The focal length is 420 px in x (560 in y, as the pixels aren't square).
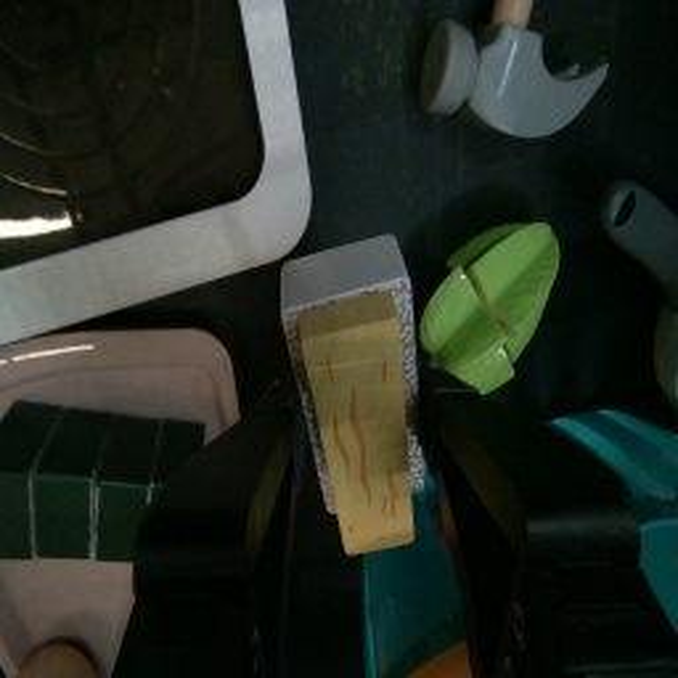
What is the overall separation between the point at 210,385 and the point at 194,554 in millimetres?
117

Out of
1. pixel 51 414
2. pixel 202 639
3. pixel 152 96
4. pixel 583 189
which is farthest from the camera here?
pixel 583 189

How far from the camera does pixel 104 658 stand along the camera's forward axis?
0.224 metres

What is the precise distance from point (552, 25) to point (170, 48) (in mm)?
155

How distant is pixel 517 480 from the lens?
7.7 cm

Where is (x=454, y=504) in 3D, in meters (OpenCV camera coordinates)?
(0.031, 0.035, 0.115)

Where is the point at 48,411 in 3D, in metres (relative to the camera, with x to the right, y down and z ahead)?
(-0.118, 0.023, 0.167)

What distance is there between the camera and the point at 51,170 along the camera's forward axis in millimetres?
133

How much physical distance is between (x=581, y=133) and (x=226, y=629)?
0.709 feet

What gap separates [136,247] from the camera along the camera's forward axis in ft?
0.480

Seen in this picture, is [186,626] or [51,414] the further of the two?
[51,414]

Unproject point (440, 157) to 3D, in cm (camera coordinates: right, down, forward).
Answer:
(4.4, -5.9, 18.3)

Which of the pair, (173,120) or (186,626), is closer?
(186,626)

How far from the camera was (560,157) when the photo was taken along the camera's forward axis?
0.198 metres

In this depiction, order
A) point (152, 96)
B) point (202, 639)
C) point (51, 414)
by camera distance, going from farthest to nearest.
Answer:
point (51, 414), point (152, 96), point (202, 639)

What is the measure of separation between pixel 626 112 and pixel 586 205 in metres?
0.036

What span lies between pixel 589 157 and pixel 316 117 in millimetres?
137

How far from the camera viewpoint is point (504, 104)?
0.165m

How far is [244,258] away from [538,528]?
0.394 feet

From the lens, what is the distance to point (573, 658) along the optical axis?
63 millimetres

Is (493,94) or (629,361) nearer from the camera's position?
(493,94)

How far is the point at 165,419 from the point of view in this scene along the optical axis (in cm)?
18.2

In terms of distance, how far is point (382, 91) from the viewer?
168 mm
